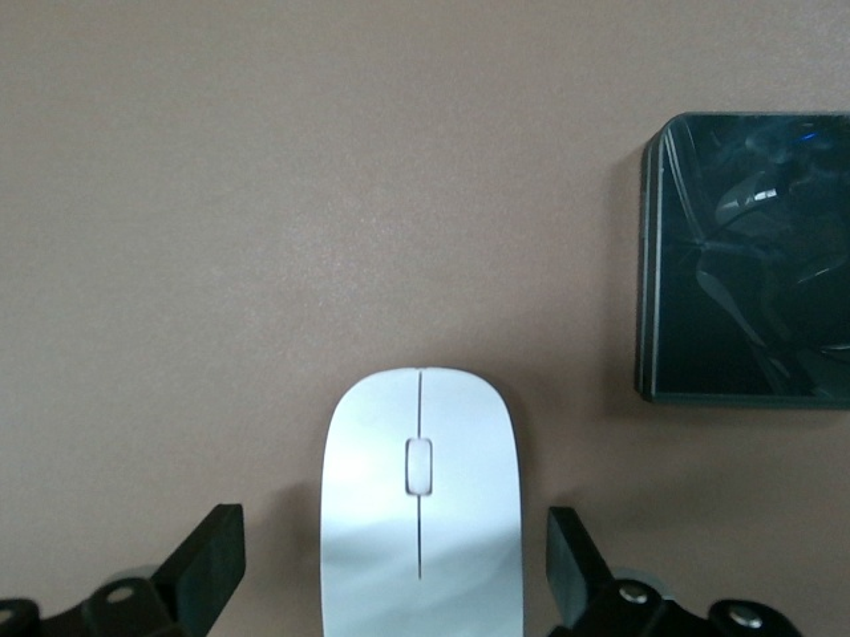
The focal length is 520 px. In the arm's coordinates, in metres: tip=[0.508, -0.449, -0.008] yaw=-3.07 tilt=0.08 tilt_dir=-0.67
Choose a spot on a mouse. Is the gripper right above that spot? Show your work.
Mouse: at (420, 527)
Where the gripper would land: (396, 518)
Error right in the picture ~ 0.009 m
Error up in the picture ~ 0.006 m
Picture right, in the arm's axes = (cos(yaw), sin(yaw)) = (cos(-3.07), sin(-3.07)) = (-0.997, -0.072)
Picture up, in the arm's axes = (-sin(yaw), cos(yaw)) = (0.072, -0.997)
Move = error right * picture right + error up * picture up = 0.009 * (-0.997, -0.072) + 0.006 * (0.072, -0.997) = (-0.009, -0.007) m
New position = tip + move = (0.508, -0.449) + (-0.009, -0.007) = (0.499, -0.456) m
Distance to move = sqrt((-0.009)**2 + (-0.007)**2) = 0.011 m
Lined up (within 0.02 m)? 0.011 < 0.02, so yes
